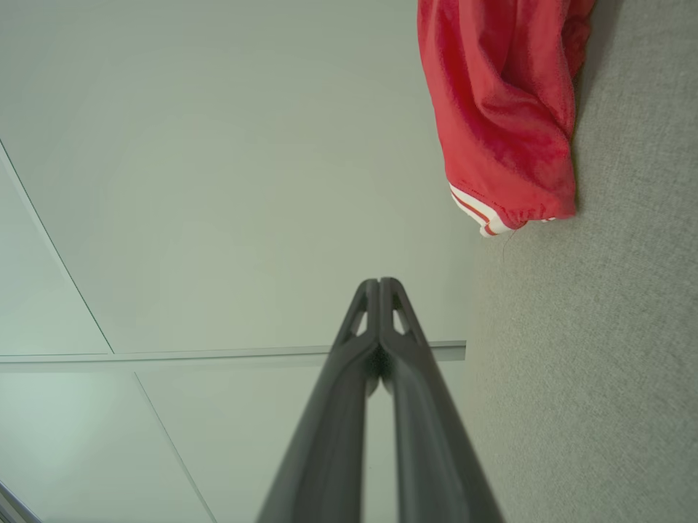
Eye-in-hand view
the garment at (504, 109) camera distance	19.6 centimeters.
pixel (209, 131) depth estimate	45.3 centimeters.
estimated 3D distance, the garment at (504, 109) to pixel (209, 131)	37.4 centimeters.
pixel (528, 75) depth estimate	18.5 centimeters.
